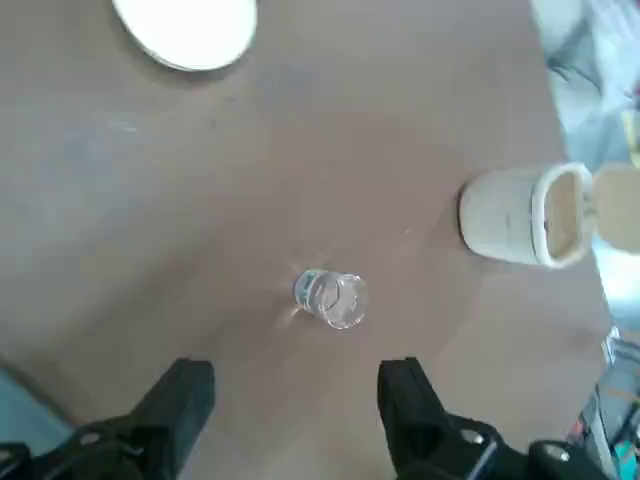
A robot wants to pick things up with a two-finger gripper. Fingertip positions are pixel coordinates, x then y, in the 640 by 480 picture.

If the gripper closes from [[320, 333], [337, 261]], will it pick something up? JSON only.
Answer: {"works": true}

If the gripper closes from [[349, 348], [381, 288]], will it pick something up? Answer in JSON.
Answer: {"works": false, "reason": "misses"}

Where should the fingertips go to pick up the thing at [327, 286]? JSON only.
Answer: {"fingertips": [[325, 331], [340, 264]]}

